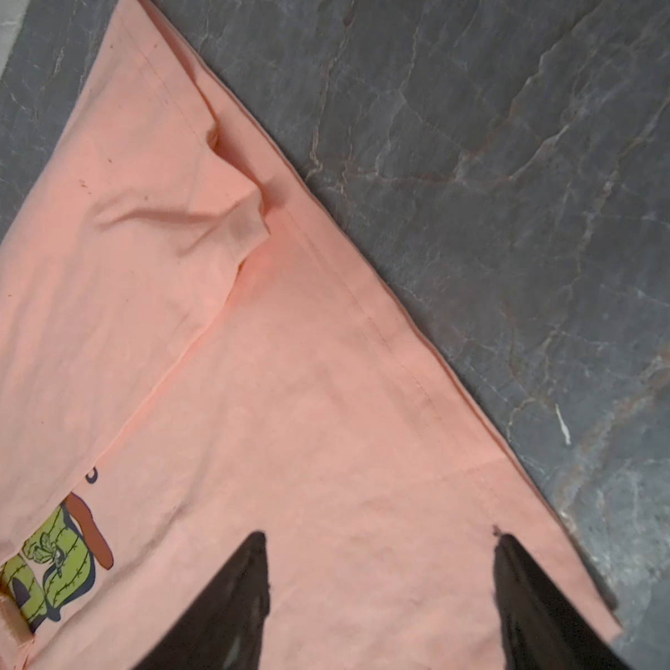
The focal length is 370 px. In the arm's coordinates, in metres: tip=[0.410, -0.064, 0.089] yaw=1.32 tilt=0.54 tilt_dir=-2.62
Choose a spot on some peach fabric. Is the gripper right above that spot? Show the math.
Peach fabric: pixel (254, 396)
Going straight down, the gripper lands at: (443, 444)
Offset right in the picture ~ -0.102 m
Offset up in the picture ~ 0.010 m
Picture right, in the arm's axes = (cos(yaw), sin(yaw)) = (cos(1.32), sin(1.32)) = (0.248, 0.969)
Picture up, in the arm's axes = (-sin(yaw), cos(yaw)) = (-0.969, 0.248)
Move = offset right * picture right + offset up * picture up = -0.102 * (0.248, 0.969) + 0.010 * (-0.969, 0.248) = (-0.035, -0.096) m
Target = tip + move = (0.410, -0.064) + (-0.035, -0.096) = (0.375, -0.160) m
Length of the move = sqrt((-0.035)**2 + (-0.096)**2) = 0.102 m
Lined up (within 0.02 m)? 0.102 >= 0.02, so no
